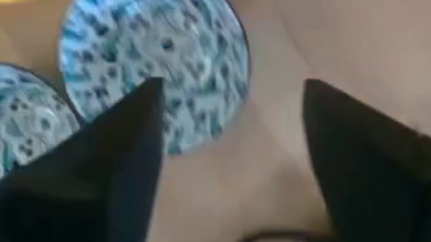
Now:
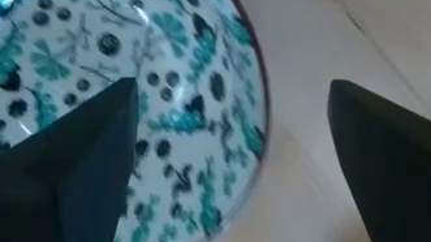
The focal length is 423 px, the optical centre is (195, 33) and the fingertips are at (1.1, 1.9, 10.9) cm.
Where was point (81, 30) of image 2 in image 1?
[154, 34]
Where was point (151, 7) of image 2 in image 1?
[195, 28]
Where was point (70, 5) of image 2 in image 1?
[150, 20]
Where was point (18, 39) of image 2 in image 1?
[119, 35]
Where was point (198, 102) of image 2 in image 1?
[212, 82]
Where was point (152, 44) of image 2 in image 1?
[191, 47]
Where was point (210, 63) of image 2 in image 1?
[222, 58]
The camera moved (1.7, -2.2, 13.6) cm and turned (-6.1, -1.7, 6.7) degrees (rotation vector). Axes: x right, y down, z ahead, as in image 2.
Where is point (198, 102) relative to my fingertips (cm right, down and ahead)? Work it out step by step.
In image 1: (212, 82)
Lens distortion: small
Without the rotation = (212, 82) rotated by (6.1, 1.7, -6.7) degrees = (227, 34)
Shift in y = 34 − 102 = -68 px
Pixels from centre = 34 − 33 = 1 px
Depth = (focal length × move down − pixels from centre × move ahead) ÷ shift = (423 × (-2.2) − 1 × 13.6) ÷ (-68) = (-930.6 − 13.6) ÷ (-68) = -944.2 ÷ (-68) = 13.9 cm
Right of the camera = (x − centre x) × depth ÷ focal length = (198 − 195) × 13.9 ÷ 423 = 0.1 cm
Down from the camera = (y − centre y) × depth ÷ focal length = (102 − 33) × 13.9 ÷ 423 = 2.3 cm
Offset = (right, down, depth) − fingertips = (0.1, 2.3, 13.9) − (1.1, 1.9, 10.9) = (-1.0, 0.4, 3.0) cm
Between the fingers? no
